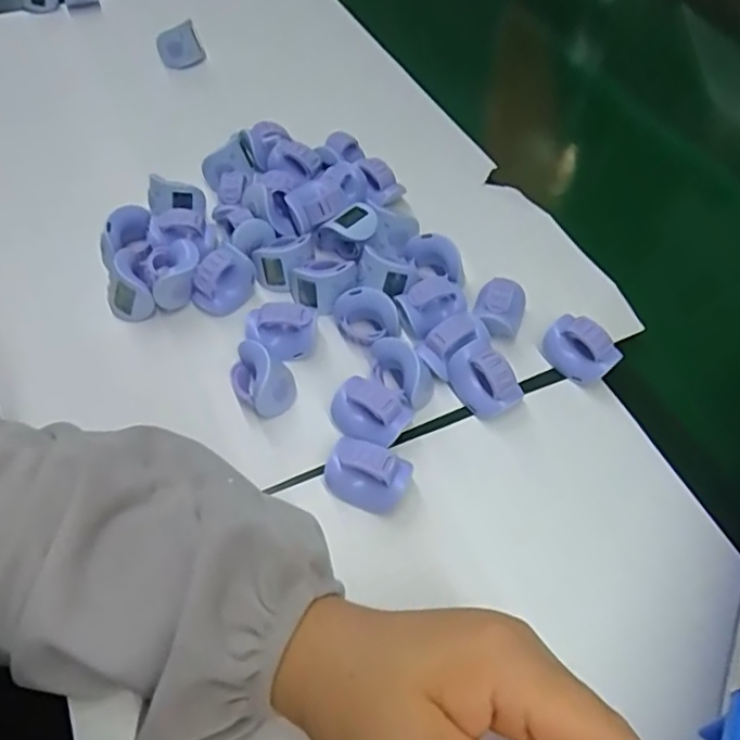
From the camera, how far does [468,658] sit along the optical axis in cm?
19.5

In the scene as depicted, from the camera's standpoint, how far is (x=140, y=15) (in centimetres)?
65.4

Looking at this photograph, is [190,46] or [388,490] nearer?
[388,490]

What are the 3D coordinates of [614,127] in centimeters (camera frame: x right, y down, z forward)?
(65.0, -64.4, 171.5)

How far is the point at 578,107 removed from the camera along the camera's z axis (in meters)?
1.722

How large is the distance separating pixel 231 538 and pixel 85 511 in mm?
62

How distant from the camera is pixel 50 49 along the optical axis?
2.078ft

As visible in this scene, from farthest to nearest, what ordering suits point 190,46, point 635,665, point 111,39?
point 111,39 > point 190,46 > point 635,665

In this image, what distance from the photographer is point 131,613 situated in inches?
8.90

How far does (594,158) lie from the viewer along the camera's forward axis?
1801 mm

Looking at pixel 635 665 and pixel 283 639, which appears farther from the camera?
pixel 635 665

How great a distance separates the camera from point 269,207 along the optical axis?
0.406m

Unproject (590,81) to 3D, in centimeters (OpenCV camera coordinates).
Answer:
(56.6, -73.8, 165.3)

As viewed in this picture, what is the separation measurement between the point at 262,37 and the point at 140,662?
2.391 feet

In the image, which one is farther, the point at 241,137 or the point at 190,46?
the point at 190,46

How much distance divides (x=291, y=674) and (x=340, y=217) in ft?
0.899

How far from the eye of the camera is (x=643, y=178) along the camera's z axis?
70.28 inches

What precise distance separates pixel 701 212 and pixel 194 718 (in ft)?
6.220

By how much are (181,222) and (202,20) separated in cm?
42.9

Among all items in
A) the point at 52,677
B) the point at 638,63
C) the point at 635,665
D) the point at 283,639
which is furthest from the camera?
the point at 638,63

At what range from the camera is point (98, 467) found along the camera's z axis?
255mm

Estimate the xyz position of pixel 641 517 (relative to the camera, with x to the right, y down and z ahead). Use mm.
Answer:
(159, 86, 377)

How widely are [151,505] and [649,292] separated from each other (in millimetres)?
1948
